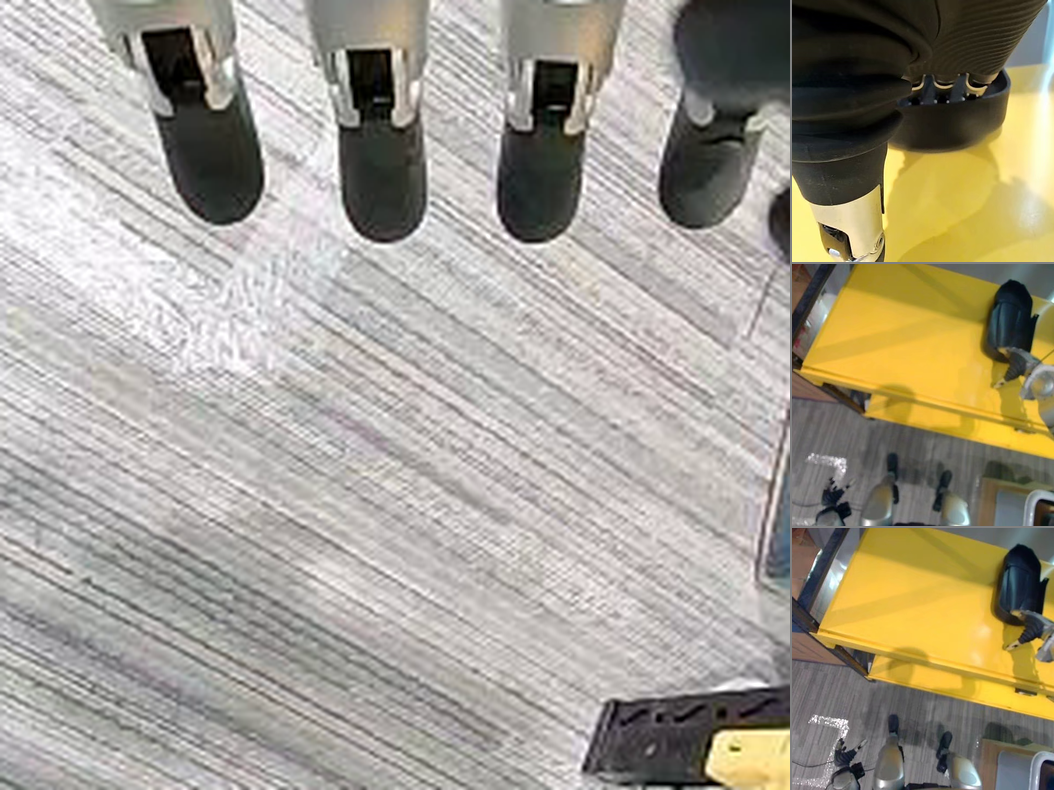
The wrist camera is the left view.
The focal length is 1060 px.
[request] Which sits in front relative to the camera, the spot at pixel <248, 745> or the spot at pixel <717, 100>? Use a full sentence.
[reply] Between the spot at pixel <248, 745> and the spot at pixel <717, 100>, the one more in the foreground is the spot at pixel <717, 100>.
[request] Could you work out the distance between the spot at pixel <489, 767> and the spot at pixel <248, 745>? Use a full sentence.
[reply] The spot at pixel <248, 745> lies at a distance from the spot at pixel <489, 767> of about 14.1 centimetres.
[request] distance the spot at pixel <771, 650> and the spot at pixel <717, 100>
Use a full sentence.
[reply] The spot at pixel <717, 100> lies at a distance from the spot at pixel <771, 650> of about 69.6 centimetres.
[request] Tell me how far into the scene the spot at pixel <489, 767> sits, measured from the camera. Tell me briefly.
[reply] The spot at pixel <489, 767> sits 61.0 centimetres from the camera.
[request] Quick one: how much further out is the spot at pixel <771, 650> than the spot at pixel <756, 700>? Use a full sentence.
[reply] The front-to-back separation from the spot at pixel <756, 700> back to the spot at pixel <771, 650> is 15.9 centimetres.
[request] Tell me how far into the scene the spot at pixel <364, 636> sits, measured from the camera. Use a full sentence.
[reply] The photo places the spot at pixel <364, 636> at a depth of 60.7 centimetres.
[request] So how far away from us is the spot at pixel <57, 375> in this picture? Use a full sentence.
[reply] Along the camera's viewing axis, the spot at pixel <57, 375> is 59.2 centimetres out.
